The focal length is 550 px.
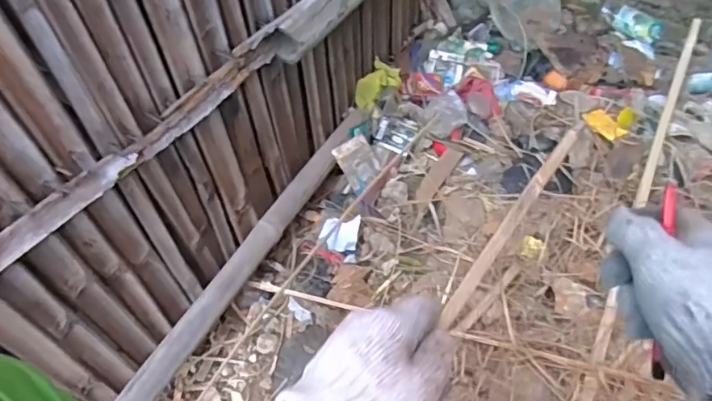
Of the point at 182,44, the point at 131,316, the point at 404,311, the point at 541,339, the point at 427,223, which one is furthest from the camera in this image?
the point at 427,223

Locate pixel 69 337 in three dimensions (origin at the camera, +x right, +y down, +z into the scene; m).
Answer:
(-0.344, 0.164, 0.658)

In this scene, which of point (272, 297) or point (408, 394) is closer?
point (408, 394)

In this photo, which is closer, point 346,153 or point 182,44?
point 182,44

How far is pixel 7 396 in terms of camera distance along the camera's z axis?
0.362 metres

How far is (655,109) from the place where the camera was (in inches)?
42.98

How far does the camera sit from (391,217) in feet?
3.336

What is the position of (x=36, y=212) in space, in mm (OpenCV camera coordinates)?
(-321, 12, 553)

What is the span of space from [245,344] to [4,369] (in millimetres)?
522

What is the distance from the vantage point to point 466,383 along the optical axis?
82.0 centimetres

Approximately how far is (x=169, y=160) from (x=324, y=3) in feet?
1.045

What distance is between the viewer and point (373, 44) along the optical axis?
1.121m

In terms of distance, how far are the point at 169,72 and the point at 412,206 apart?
51.8 cm

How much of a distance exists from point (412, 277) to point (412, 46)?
0.561m

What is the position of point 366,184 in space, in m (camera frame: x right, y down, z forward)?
(0.019, -0.029, 1.025)

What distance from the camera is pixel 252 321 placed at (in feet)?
2.922

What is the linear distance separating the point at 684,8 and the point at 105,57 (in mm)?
1196

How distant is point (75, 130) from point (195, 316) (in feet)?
1.083

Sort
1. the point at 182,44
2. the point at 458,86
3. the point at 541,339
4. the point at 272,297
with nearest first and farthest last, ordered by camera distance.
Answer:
the point at 182,44 → the point at 541,339 → the point at 272,297 → the point at 458,86

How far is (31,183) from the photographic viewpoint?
1.827 ft

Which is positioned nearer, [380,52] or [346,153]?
[346,153]

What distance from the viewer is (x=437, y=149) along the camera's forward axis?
1060mm

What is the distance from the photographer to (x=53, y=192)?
0.564 m
